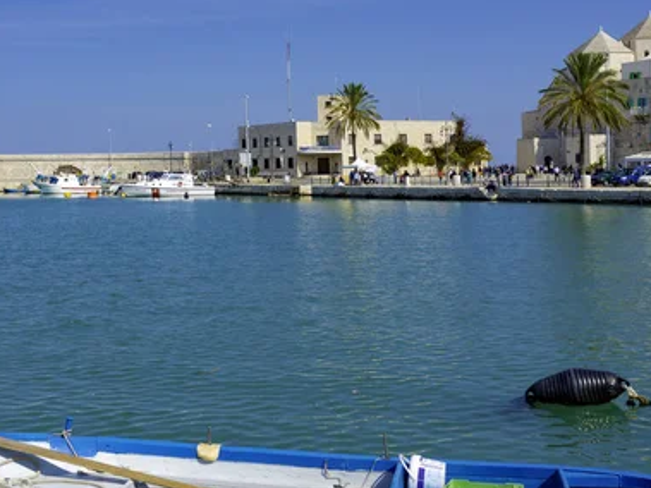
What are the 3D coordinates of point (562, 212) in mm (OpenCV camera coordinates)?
(13524, -1794, 62134)

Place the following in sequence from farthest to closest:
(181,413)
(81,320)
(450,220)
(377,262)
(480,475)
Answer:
(450,220) > (377,262) > (81,320) > (181,413) > (480,475)

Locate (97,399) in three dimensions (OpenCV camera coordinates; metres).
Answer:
(-3.51, 2.39, 16.34)

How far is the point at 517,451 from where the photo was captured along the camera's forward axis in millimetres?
13674

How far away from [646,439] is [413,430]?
309cm

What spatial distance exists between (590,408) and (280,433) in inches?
188

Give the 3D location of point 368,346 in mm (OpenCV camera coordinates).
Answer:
(843, 2011, 21132)

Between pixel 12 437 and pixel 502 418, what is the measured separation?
7.37m

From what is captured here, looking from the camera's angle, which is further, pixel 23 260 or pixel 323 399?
pixel 23 260

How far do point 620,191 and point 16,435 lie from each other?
58491mm

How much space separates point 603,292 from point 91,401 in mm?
16557

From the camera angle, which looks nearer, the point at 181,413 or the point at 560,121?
the point at 181,413

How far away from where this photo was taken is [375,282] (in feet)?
106

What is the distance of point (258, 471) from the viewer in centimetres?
997

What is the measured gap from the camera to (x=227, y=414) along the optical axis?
50.6 feet

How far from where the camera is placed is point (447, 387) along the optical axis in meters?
17.2

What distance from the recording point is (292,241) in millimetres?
49593

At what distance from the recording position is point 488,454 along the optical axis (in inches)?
531

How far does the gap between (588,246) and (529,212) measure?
2310 centimetres

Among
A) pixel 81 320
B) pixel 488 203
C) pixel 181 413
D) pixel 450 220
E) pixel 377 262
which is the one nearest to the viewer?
pixel 181 413

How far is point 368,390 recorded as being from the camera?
55.9ft

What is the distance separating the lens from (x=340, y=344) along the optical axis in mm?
21317

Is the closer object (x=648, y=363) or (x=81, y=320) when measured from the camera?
(x=648, y=363)
